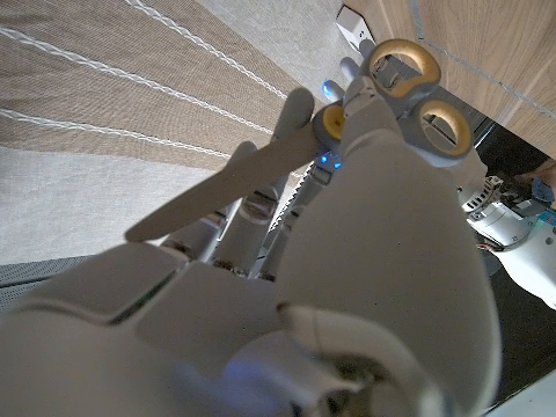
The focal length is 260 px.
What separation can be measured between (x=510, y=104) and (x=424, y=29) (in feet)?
0.80

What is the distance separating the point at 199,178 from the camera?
0.77m

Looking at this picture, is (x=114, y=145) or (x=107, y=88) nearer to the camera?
(x=107, y=88)

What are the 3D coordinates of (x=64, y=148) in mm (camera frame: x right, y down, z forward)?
(-383, -99, 517)

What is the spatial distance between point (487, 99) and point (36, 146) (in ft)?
3.02

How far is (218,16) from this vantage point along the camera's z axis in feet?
1.78

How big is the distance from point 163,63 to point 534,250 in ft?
2.11

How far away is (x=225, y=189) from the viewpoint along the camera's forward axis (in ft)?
0.36

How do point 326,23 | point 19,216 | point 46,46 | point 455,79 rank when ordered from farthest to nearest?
point 326,23 > point 455,79 > point 19,216 > point 46,46

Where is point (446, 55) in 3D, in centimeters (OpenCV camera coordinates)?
(37.2, -31.2, 53.9)

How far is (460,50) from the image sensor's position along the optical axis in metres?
0.48

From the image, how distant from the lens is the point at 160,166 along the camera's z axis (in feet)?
2.19

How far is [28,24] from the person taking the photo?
40.3cm

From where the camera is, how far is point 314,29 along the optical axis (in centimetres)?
71.3

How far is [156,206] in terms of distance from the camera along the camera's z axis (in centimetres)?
74.1

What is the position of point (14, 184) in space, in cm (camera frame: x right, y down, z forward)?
(-45.5, -3.7, 50.5)

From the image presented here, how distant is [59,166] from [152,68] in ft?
0.79

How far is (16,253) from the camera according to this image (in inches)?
23.08

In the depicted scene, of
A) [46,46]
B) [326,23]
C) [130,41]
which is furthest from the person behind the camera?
[326,23]

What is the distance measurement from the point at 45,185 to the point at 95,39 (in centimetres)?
26.9

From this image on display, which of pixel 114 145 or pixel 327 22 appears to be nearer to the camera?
pixel 114 145

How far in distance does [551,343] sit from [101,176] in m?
2.23

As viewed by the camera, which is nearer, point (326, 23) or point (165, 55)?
point (165, 55)
